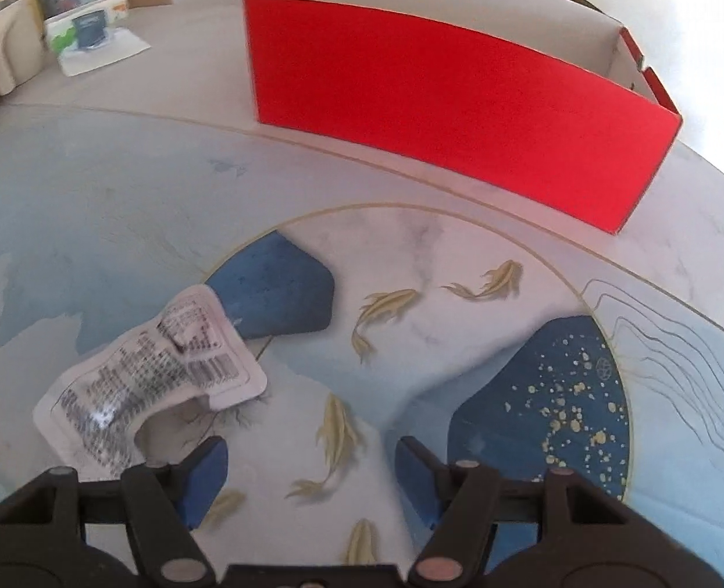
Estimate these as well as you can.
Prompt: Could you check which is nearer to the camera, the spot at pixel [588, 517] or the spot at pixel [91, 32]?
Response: spot at pixel [588, 517]

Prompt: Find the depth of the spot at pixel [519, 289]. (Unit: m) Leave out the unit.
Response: 0.229

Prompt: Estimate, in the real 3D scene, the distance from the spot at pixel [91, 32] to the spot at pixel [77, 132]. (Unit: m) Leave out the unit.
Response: 0.210

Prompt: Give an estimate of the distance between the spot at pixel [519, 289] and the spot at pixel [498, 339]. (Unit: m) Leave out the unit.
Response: 0.037

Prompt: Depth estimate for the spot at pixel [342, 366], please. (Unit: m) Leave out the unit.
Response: 0.194

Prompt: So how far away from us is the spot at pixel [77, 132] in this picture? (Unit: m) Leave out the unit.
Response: 0.302

